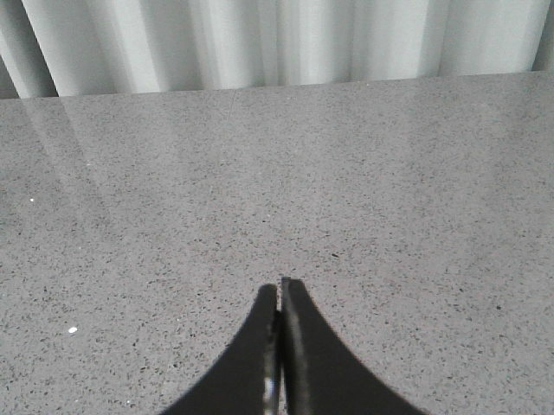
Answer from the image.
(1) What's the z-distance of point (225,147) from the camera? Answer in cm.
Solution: About 51.5 cm.
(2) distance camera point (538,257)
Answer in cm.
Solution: About 35.0 cm.
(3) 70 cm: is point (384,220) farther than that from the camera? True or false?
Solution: False.
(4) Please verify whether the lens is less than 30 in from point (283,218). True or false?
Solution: True.
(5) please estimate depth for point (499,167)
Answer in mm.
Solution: About 451 mm.
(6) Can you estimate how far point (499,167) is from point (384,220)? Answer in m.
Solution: About 0.155 m.
